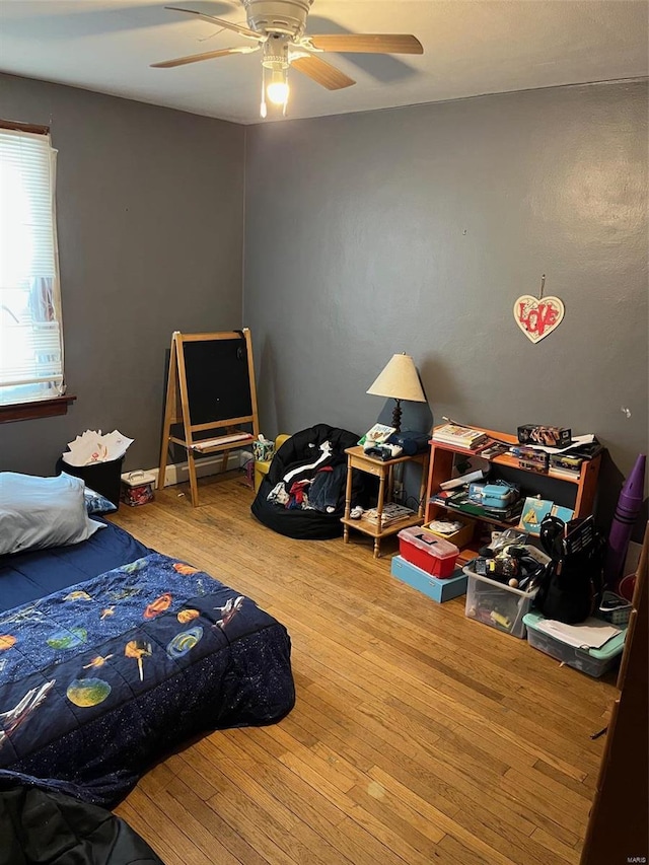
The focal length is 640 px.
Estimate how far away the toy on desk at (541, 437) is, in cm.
314.3
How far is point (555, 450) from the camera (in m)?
3.07
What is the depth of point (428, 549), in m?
3.25
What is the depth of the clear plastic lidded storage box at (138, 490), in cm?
416.4
